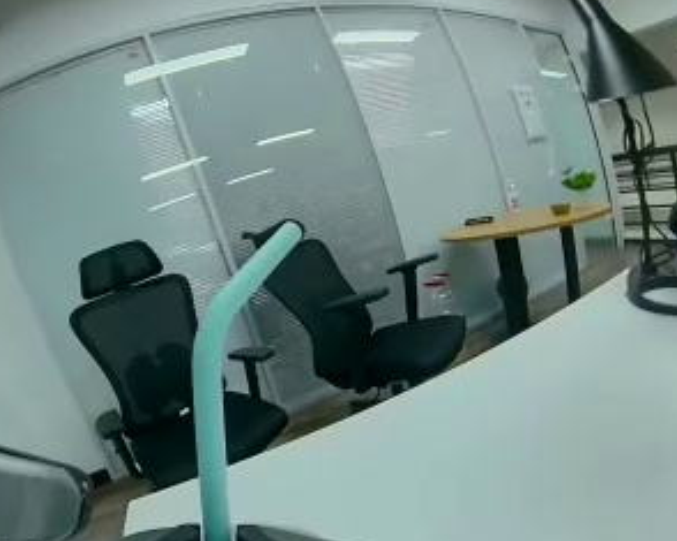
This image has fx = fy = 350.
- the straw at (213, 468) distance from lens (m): 0.08
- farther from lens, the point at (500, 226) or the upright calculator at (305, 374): Not in the image.
